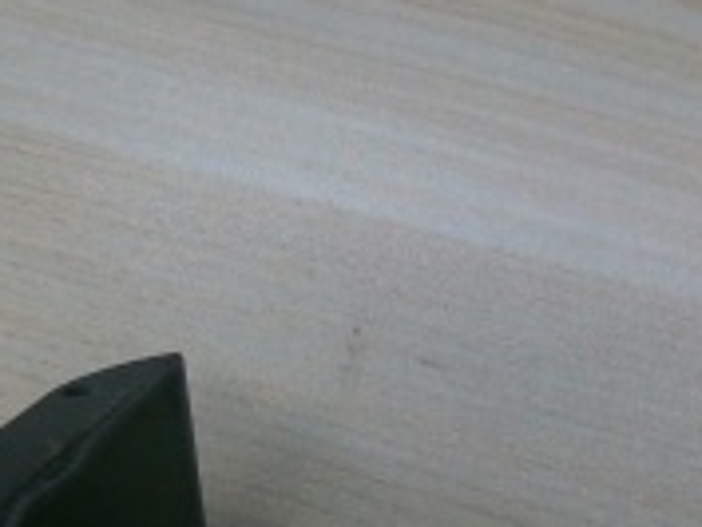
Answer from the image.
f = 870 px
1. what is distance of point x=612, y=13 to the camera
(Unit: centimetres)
About 13.0 centimetres from the camera.
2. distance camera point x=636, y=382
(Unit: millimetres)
That's 98 millimetres.
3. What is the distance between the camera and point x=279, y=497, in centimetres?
10.0 centimetres.
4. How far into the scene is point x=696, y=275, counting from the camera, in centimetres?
It's 10.4 centimetres away.
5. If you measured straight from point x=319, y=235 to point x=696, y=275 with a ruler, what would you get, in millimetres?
Best guess: 50 millimetres.
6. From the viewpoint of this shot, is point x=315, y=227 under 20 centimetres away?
Yes.
